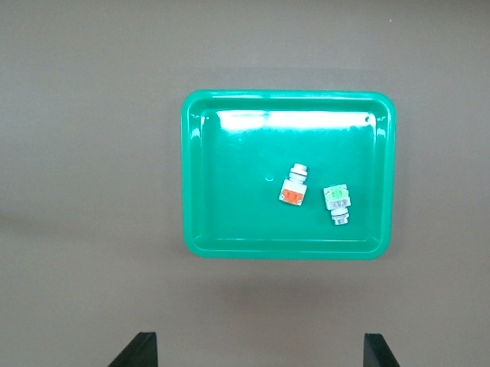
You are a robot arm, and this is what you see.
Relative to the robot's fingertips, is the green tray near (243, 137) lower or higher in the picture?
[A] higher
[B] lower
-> A
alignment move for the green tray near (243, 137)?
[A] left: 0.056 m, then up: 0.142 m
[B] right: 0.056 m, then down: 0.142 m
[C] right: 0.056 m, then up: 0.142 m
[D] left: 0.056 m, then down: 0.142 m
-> A
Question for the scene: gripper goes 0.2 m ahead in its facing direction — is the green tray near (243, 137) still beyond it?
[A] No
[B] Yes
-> B
